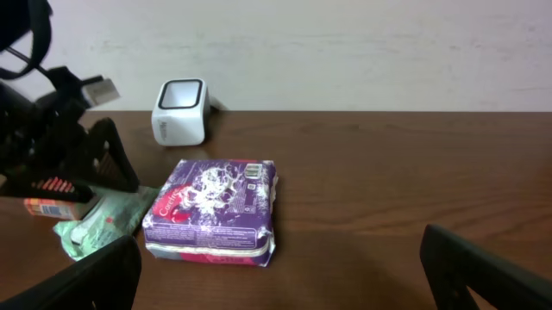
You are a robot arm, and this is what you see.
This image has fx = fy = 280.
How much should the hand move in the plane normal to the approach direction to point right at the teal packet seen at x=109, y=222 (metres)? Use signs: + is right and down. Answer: [-0.171, 0.114]
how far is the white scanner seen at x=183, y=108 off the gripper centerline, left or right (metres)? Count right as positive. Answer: -0.153
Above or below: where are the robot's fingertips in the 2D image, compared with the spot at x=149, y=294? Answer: above
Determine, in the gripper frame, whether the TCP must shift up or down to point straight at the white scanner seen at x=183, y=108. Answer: down
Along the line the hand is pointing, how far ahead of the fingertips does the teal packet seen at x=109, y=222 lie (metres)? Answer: 0.160
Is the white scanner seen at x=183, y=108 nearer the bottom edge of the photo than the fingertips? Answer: no
